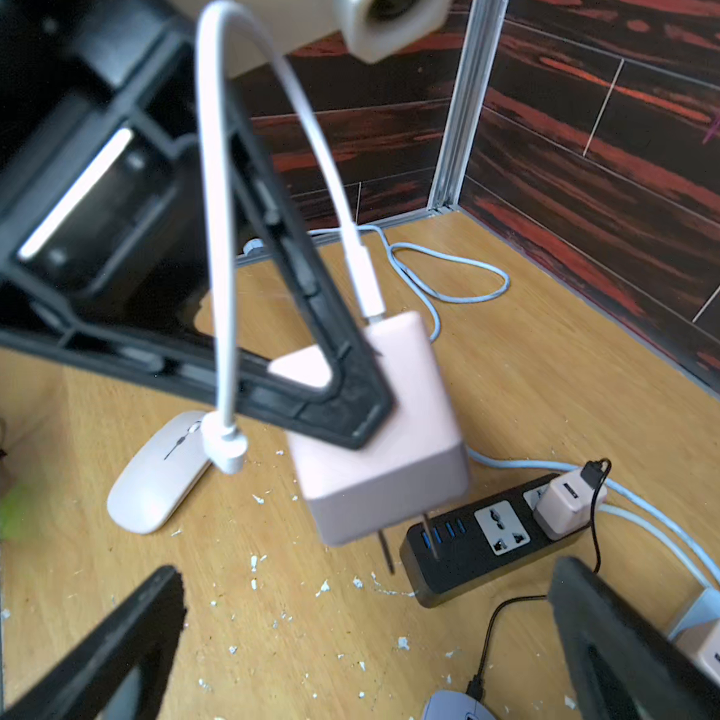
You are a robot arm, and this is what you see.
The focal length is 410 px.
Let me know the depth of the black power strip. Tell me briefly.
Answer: Roughly 32.4cm from the viewpoint.
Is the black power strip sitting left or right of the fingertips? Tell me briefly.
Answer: Right.
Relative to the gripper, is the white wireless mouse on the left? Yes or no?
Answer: Yes
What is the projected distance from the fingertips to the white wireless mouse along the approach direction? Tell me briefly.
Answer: Something like 19.5cm.
